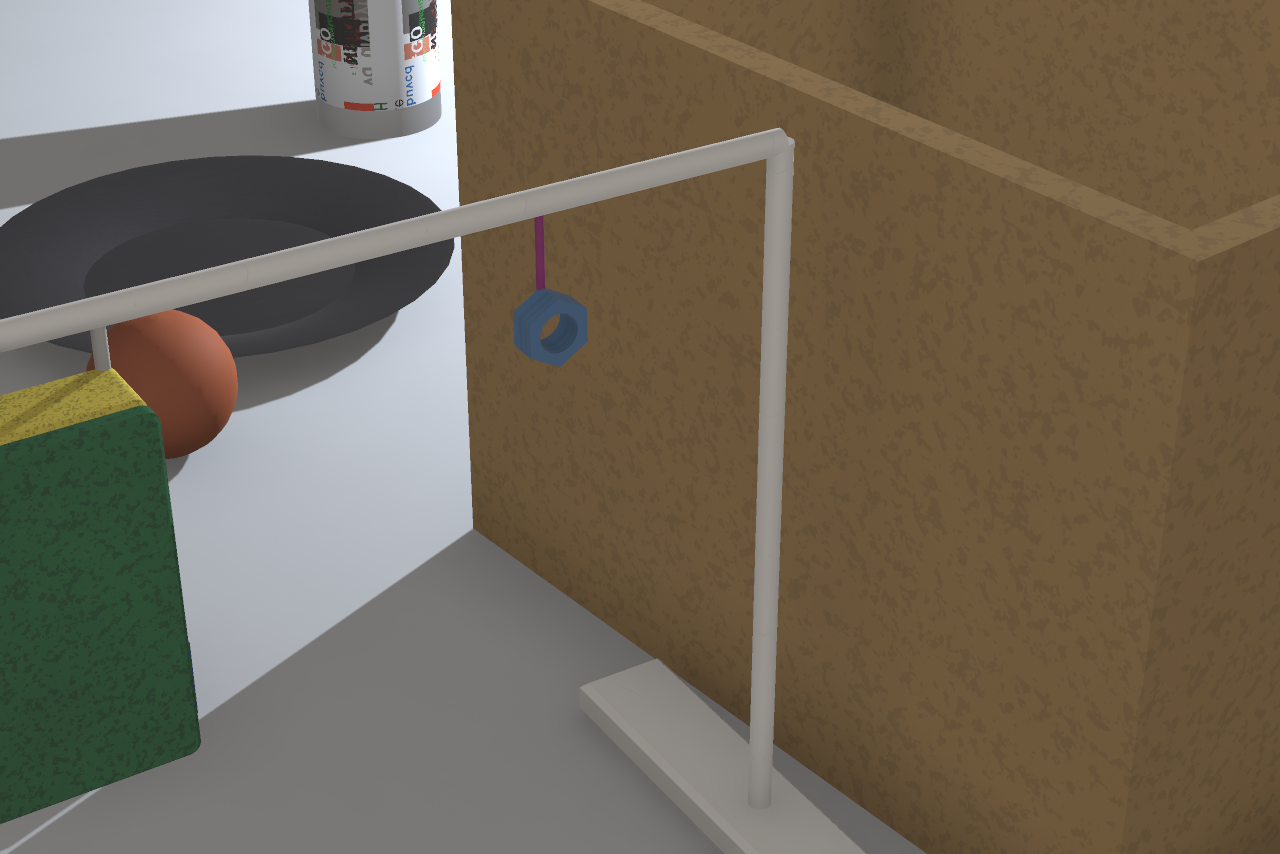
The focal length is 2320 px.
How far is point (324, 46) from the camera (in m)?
1.14
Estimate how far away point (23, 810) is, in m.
0.52
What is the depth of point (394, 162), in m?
1.13
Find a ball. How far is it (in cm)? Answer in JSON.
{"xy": [176, 375], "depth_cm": 85.3}
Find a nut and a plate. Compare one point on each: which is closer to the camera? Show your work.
Nut: at (561, 337), depth ≈ 56.9 cm
Plate: at (218, 229), depth ≈ 105.6 cm
Compare the depths: 56.9 < 105.6
Closer: nut
